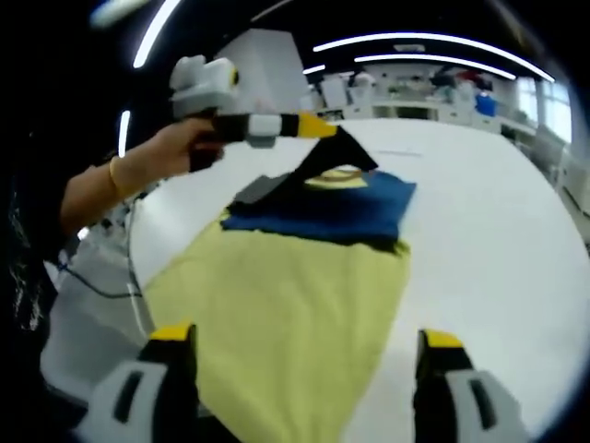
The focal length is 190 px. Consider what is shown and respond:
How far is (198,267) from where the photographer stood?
268 mm

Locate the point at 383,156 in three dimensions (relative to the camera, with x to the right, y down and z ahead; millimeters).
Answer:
(193, -197, 412)

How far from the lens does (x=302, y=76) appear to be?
96.37 inches

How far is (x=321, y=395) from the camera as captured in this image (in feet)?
0.354

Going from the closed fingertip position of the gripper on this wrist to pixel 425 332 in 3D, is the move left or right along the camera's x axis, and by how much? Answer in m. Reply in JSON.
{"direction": "right", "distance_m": 0.058}

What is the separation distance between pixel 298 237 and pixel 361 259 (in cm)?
9.5

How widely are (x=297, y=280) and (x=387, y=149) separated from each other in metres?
0.431

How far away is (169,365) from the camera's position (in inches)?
2.16

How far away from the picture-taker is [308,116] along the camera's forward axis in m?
0.175

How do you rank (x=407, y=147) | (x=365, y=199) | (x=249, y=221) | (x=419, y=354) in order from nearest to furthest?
(x=419, y=354)
(x=365, y=199)
(x=249, y=221)
(x=407, y=147)

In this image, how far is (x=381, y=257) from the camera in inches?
7.62

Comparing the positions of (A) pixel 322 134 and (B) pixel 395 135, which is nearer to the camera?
(A) pixel 322 134

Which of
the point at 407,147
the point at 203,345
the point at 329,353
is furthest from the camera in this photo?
the point at 407,147

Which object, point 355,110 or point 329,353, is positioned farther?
point 355,110

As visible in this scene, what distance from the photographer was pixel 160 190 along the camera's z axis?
1041 mm

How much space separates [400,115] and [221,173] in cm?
305.8

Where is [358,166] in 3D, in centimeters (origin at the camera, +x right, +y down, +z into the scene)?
(6.9, -9.0, 22.6)

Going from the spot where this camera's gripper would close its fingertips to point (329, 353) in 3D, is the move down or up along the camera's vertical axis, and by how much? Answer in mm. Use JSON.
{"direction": "down", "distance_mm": 37}

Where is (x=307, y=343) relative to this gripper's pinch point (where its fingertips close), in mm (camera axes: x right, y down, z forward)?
(-8, 33, 18)

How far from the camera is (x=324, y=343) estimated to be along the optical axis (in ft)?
0.465

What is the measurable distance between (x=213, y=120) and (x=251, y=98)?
3014mm

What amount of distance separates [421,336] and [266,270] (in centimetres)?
18.0

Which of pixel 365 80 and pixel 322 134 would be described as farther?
pixel 365 80

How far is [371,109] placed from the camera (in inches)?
72.22

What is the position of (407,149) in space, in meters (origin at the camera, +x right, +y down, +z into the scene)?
(0.270, -0.229, 0.415)

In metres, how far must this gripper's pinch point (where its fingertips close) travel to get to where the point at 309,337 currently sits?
0.038

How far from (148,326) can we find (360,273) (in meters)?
0.302
